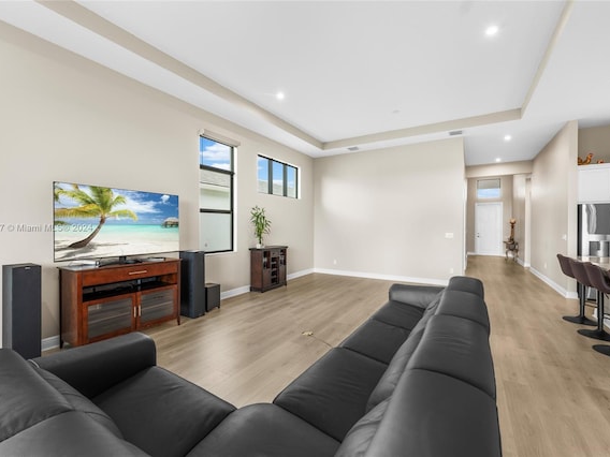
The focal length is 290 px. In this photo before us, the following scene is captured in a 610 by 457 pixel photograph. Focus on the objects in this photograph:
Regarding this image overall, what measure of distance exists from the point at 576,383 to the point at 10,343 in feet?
15.5

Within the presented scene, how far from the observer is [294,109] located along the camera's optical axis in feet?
16.0

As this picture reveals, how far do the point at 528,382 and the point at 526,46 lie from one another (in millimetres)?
3371

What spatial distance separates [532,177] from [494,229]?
3.54 metres

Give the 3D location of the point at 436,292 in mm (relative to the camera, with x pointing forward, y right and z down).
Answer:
(2774, 1251, 611)

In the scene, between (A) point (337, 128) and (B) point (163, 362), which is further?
(A) point (337, 128)

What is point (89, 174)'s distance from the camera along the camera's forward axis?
314 cm

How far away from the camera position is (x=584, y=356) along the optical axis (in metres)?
2.84

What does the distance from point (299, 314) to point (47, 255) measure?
2.97m

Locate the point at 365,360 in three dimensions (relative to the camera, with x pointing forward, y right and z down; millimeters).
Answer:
(1746, 363, 803)

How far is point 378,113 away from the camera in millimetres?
5037

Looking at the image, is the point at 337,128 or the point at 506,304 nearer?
the point at 506,304

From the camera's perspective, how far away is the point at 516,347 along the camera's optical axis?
10.1 ft

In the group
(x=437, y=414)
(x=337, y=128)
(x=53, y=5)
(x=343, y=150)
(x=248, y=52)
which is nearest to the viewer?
(x=437, y=414)

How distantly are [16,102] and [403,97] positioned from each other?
15.2 feet

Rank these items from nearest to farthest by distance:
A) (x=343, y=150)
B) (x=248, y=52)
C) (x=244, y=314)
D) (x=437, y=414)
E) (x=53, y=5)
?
(x=437, y=414)
(x=53, y=5)
(x=248, y=52)
(x=244, y=314)
(x=343, y=150)

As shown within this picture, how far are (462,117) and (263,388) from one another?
5.45 meters

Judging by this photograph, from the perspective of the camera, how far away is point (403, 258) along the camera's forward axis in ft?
21.6

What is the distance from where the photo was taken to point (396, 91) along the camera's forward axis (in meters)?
4.22

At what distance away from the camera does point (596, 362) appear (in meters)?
2.73

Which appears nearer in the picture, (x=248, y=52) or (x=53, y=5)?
(x=53, y=5)

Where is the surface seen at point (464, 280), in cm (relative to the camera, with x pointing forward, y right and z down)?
(229, 125, 41)

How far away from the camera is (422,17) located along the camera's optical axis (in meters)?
2.73
